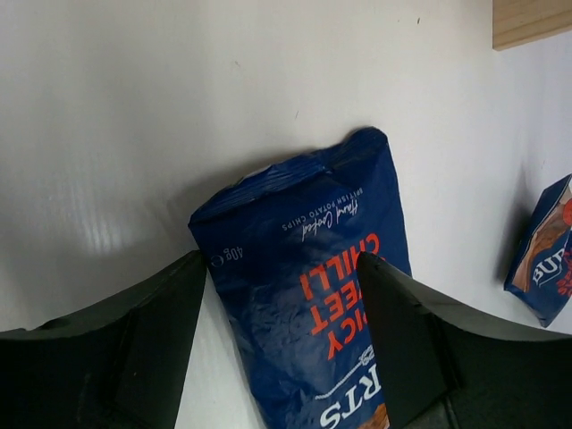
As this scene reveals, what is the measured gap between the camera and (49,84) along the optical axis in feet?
0.384

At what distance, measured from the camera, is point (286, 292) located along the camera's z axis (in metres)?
0.156

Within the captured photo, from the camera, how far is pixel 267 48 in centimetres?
17.0

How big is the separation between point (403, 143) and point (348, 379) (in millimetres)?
158

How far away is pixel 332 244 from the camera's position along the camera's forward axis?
0.168 metres

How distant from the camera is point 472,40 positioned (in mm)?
298

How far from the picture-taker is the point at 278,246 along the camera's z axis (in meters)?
0.154

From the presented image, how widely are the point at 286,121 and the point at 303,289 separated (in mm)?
85

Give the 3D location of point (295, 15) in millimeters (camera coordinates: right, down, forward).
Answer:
(4, -105, 179)

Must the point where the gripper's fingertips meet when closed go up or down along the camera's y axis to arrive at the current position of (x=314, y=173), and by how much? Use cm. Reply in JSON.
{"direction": "up", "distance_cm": 4.1}

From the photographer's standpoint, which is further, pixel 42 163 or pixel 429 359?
pixel 42 163

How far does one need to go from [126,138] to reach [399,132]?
0.583 ft

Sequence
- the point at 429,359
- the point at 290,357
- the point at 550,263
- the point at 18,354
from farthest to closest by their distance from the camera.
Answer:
the point at 550,263
the point at 290,357
the point at 429,359
the point at 18,354

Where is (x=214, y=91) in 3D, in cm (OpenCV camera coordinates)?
(-3.3, -5.6, 15.4)

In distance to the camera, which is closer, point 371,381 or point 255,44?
point 255,44

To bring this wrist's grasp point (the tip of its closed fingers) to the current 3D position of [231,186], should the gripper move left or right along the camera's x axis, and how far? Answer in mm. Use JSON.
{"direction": "left", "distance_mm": 22}

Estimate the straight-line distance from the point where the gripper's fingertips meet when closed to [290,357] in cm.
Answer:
4.6

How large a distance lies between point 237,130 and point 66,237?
0.272 ft

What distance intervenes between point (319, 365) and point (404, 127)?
6.64 inches

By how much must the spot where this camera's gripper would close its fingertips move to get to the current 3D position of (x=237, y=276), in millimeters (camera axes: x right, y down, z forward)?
(-19, 5, -3)

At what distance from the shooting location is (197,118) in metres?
0.150

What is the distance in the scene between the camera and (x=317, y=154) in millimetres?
182

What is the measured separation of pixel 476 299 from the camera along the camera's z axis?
0.330 m

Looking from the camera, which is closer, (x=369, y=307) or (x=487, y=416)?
(x=487, y=416)

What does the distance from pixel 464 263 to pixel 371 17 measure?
217 mm

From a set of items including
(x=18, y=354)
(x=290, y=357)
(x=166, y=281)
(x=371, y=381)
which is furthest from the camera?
(x=371, y=381)

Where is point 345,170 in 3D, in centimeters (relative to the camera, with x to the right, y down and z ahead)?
(3.1, -2.5, 18.5)
